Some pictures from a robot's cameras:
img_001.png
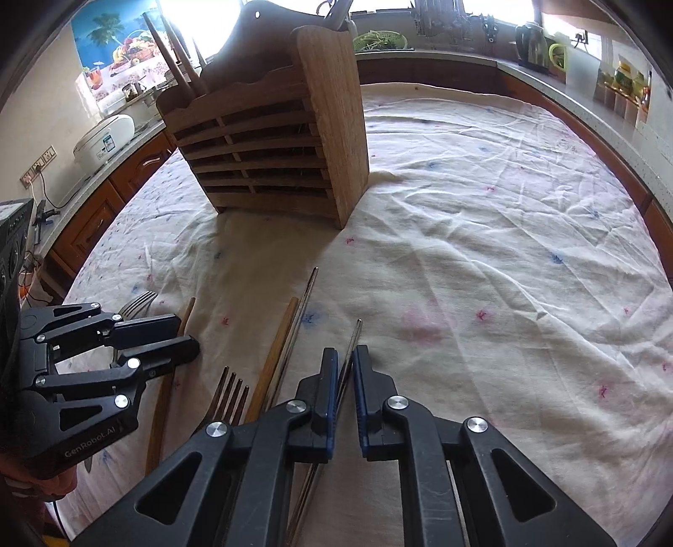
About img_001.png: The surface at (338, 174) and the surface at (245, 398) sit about 5.7 in from each other.
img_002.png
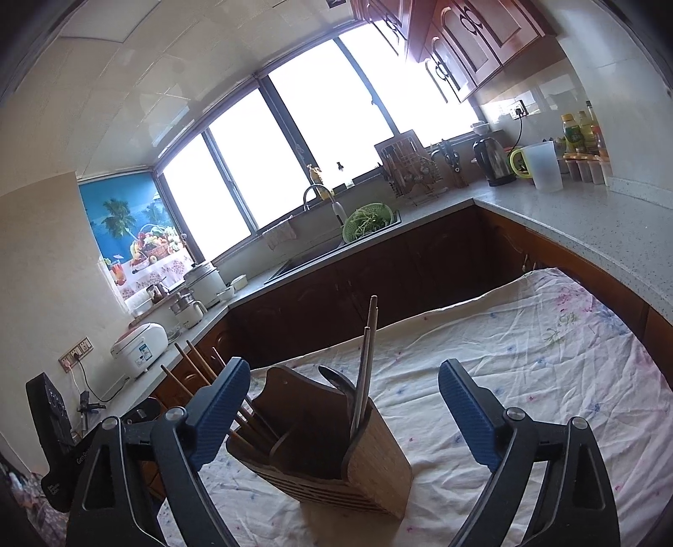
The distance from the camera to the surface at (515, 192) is 29.8 in.
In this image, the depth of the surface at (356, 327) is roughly 53.3 in.
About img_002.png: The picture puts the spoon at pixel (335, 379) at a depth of 6.5 in.
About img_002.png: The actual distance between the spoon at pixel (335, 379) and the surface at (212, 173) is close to 90.2 in.
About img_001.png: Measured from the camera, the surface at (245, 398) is 4.8 in away.
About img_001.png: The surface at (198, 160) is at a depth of 7.0 in.
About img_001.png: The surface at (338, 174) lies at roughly 6.1 in from the camera.
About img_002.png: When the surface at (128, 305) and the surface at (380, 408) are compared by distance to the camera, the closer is the surface at (380, 408).
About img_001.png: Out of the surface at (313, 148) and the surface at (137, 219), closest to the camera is the surface at (313, 148).
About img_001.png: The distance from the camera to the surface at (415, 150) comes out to 9.1 in.
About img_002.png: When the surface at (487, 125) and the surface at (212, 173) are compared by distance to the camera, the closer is the surface at (487, 125).
